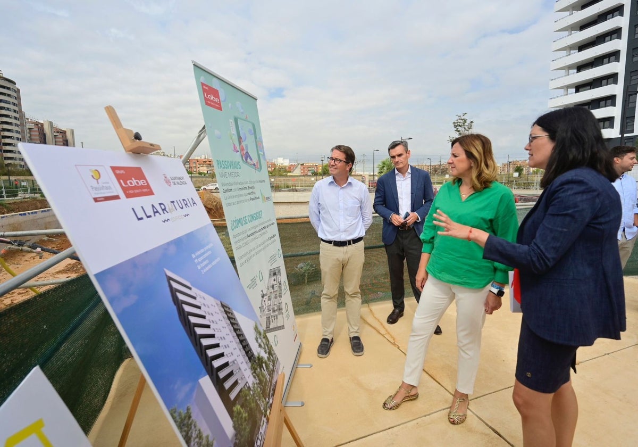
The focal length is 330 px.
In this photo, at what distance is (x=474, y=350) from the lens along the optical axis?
234 centimetres

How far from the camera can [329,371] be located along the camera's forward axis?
2990 millimetres

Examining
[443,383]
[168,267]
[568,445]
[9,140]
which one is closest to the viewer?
[168,267]

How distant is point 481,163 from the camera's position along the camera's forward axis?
2.15m

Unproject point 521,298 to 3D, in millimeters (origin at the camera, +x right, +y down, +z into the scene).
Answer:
(989, 367, 1633)

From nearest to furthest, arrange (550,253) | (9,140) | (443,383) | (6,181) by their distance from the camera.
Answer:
(550,253) < (443,383) < (6,181) < (9,140)

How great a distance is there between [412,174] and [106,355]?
336 centimetres

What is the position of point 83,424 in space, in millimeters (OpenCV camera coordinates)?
(-1526, 1306, 2172)

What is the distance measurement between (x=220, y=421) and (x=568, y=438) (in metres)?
1.85

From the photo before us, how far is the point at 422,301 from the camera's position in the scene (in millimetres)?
2416

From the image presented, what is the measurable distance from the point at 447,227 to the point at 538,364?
2.47 feet

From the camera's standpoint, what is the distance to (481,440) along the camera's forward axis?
2199 mm

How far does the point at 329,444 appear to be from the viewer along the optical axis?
2.18 metres

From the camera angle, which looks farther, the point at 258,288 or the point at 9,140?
the point at 9,140

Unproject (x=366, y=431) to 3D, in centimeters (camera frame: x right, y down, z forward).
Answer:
(32, 142, 228)

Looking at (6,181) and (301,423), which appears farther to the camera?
(6,181)

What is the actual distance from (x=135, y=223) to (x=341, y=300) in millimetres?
3589

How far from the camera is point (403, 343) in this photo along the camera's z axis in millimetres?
3492

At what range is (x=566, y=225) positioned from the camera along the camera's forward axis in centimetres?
140

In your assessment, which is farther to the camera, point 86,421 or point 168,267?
point 86,421

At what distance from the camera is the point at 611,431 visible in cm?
226

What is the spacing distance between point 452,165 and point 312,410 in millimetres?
2034

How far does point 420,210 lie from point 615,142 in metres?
44.2
